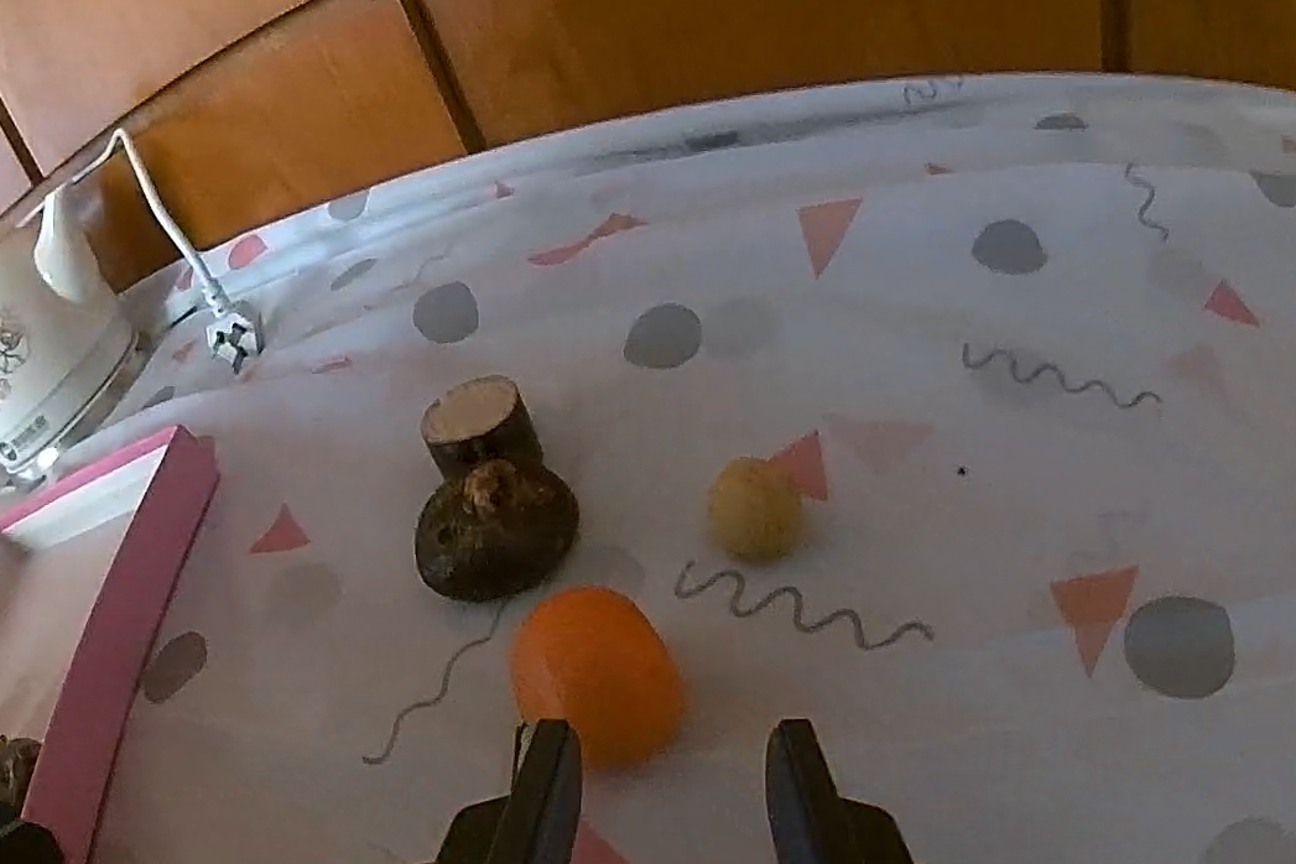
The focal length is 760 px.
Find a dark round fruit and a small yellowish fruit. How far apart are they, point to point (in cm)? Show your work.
Dark round fruit: pixel (498, 541), depth ≈ 19.8 cm
Small yellowish fruit: pixel (754, 510), depth ≈ 18.8 cm
Difference in the image plane ≈ 6.7 cm
Depth difference = 19.8 - 18.8 = 1.0 cm
Distance = sqrt(difference in the image plane^2 + depth difference^2) = sqrt(6.7^2 + 1.0^2) = 6.8 cm
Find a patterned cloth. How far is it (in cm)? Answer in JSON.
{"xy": [1247, 541], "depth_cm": 15.9}
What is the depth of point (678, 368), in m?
0.256
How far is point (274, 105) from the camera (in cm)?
37.5
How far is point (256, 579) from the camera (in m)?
0.236
